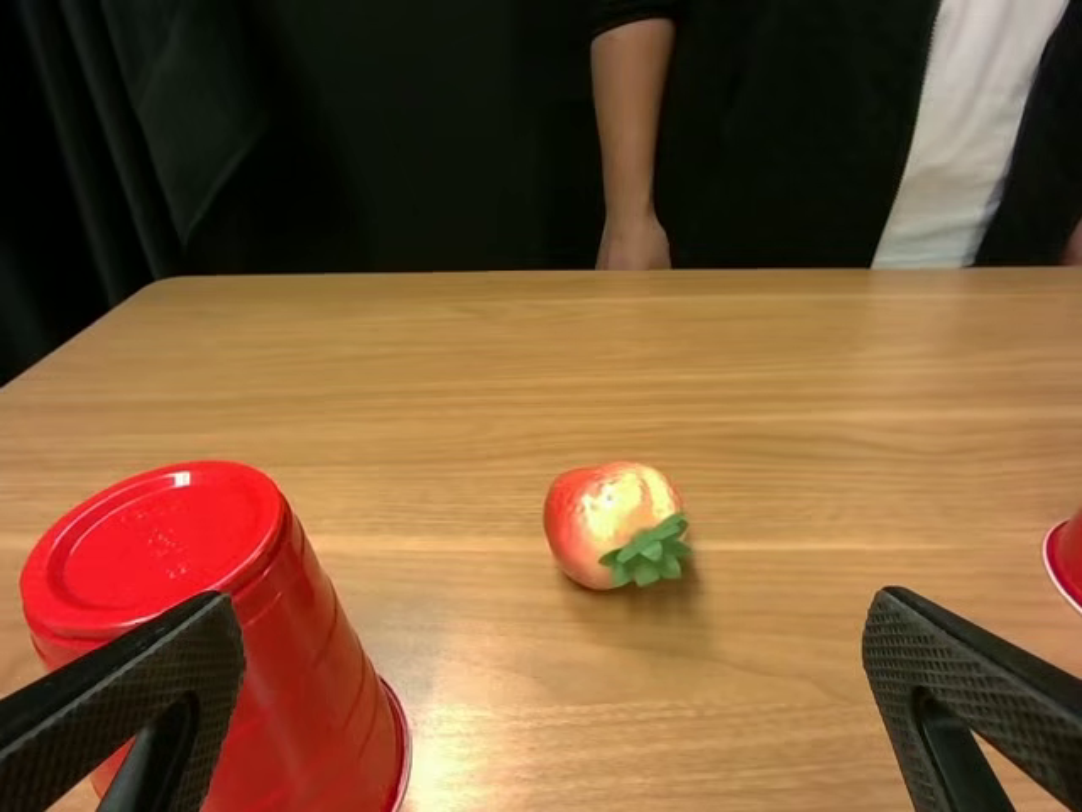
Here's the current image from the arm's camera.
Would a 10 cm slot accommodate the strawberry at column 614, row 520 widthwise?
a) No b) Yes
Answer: b
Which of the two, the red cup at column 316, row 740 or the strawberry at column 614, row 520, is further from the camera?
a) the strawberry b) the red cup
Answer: a
